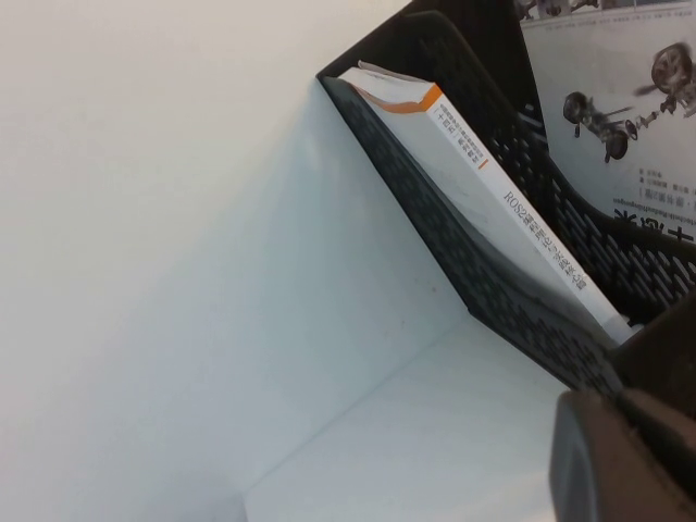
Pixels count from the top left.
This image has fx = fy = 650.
The surface at (20, 247) further away than the surface at (460, 381)? -> no
Camera distance of the surface at (325, 60)? -> 0.522 meters
Compute the depth of the surface at (501, 494) in camera coordinates. -> 0.451 meters
Could you tell me how far apart the surface at (79, 61) and the surface at (460, 381) really are? -> 0.386 meters
For this image, determine the depth of the surface at (159, 389). -> 0.546 meters
In this picture, how far from the camera is the surface at (79, 61)? -> 0.462 meters
distance camera the surface at (575, 27) -> 0.452 meters
Roughly how far is the surface at (159, 389) from the surface at (20, 247) in the actual scene? -> 0.156 meters
